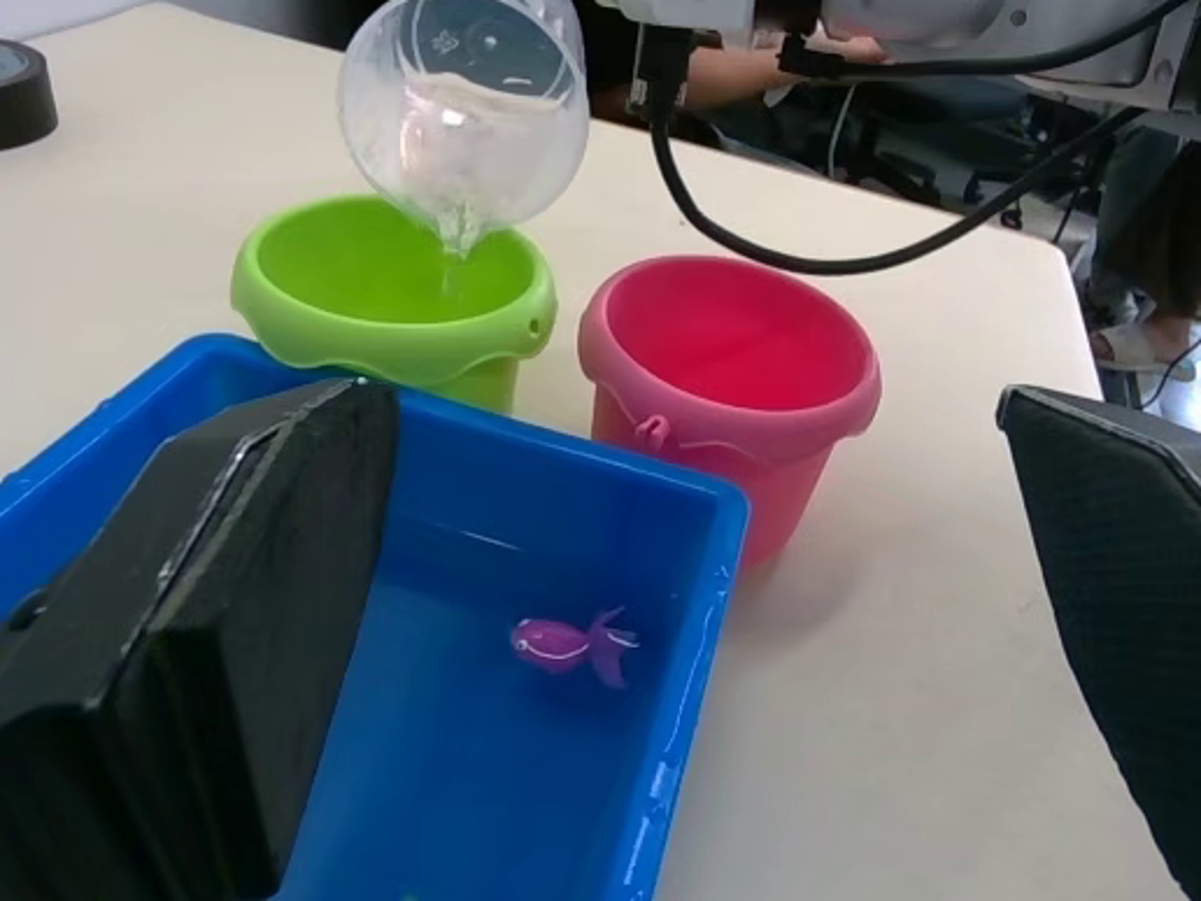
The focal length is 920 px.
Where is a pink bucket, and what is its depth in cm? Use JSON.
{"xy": [729, 375], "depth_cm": 40.0}
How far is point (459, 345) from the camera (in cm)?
31.3
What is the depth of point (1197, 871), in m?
0.067
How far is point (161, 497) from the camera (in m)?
0.067
